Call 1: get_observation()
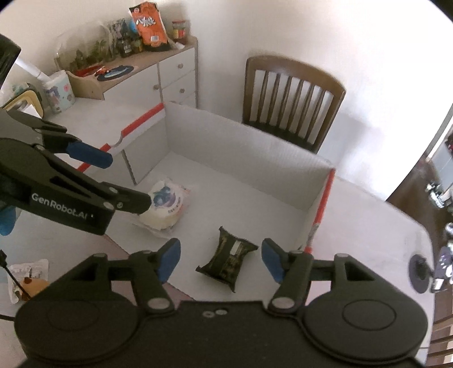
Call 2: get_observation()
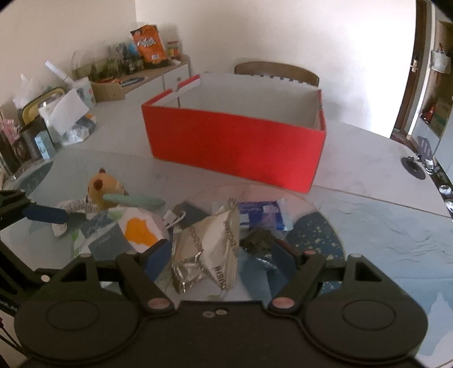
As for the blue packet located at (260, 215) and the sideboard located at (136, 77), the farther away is the sideboard.
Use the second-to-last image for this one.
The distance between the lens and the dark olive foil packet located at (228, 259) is 24.1 centimeters.
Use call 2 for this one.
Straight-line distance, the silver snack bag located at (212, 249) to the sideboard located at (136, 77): 97.2 centimeters.
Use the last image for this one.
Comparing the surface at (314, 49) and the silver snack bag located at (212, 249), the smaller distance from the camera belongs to the silver snack bag located at (212, 249).
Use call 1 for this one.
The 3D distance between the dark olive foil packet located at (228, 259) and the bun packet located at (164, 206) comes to 10.5 centimeters.
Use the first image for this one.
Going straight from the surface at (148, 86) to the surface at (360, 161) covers 109.4 centimeters.
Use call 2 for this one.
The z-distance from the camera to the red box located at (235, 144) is 28.6 centimeters.
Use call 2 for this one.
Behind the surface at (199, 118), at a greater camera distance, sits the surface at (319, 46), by 52.4 centimeters.
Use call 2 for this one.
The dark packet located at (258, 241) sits 21.8 centimeters from the camera.
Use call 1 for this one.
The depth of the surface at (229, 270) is 23.7 centimeters.
